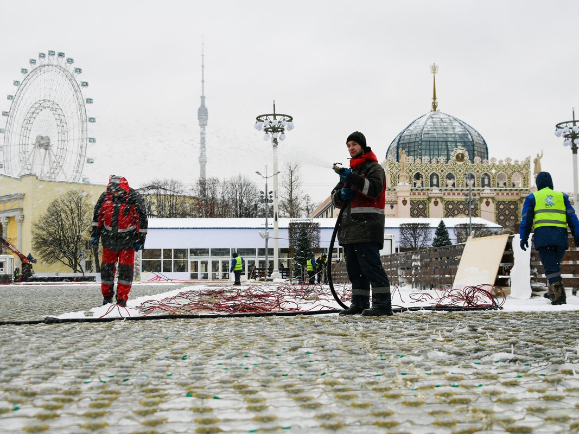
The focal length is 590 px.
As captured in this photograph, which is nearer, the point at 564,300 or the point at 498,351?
the point at 498,351

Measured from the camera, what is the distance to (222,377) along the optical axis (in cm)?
271

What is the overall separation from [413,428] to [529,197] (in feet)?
21.7

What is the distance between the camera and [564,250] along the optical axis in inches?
297

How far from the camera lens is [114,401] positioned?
2.27m

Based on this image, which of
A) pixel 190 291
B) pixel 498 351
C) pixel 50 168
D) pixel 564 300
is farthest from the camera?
pixel 50 168

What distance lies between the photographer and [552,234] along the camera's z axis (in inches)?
296

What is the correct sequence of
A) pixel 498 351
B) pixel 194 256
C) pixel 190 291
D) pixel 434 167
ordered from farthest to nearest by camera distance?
pixel 434 167 > pixel 194 256 > pixel 190 291 > pixel 498 351

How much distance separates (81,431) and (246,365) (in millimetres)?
1241

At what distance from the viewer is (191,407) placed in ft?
7.09

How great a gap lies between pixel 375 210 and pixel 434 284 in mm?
7398

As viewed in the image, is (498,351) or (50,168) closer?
(498,351)

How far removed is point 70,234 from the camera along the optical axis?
2008 inches

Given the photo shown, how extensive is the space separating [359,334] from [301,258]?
31.1 meters

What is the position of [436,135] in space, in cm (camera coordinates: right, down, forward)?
(1832, -1021, 7364)

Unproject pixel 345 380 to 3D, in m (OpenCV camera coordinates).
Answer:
(0.25, 0.72, 2.61)

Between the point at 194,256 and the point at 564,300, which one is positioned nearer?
the point at 564,300

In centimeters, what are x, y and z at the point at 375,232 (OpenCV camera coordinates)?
(86, 15, 587)

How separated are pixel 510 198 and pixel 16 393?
69914 millimetres

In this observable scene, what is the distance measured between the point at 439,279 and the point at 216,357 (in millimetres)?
9725

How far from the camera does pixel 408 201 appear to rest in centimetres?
6544

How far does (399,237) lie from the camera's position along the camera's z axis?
45233mm

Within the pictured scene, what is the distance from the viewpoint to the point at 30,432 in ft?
6.08
